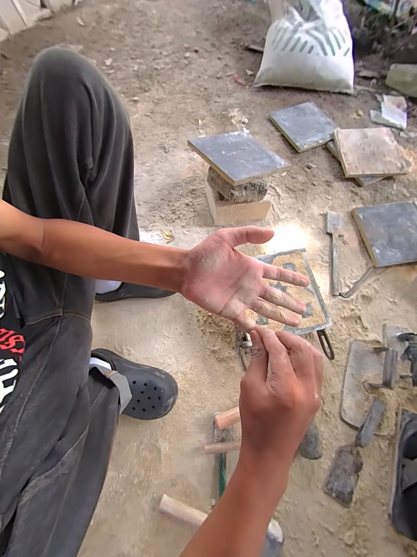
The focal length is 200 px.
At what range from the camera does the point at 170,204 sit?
776 mm

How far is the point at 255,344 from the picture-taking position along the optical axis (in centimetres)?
23.9

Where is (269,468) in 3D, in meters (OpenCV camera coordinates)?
(0.056, 0.173, 0.185)

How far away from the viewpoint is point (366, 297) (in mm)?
678

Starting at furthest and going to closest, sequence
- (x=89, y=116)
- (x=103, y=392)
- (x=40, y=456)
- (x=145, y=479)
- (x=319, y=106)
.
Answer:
(x=319, y=106), (x=145, y=479), (x=103, y=392), (x=89, y=116), (x=40, y=456)

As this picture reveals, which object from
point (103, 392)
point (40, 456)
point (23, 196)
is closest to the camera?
point (40, 456)

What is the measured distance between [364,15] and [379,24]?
0.15 meters

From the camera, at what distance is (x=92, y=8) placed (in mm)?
1168

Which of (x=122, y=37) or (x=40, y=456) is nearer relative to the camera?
(x=40, y=456)

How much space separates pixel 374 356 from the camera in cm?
60.8

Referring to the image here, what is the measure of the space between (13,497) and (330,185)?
43.00 inches

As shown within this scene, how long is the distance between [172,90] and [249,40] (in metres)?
0.65

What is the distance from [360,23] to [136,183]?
70.98 inches

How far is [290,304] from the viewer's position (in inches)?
10.48

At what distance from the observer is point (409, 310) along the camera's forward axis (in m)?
0.67

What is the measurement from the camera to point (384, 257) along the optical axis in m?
0.71

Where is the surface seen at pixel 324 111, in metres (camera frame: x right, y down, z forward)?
(0.557, -0.797, 0.972)

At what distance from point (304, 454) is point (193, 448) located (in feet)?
0.92

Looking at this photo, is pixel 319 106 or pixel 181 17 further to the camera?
pixel 181 17

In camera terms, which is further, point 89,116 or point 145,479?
point 145,479

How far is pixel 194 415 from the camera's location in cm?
55.4

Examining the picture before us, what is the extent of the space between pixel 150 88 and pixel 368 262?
1.26 metres

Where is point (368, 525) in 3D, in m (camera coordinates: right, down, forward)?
(0.389, 0.598, 0.491)
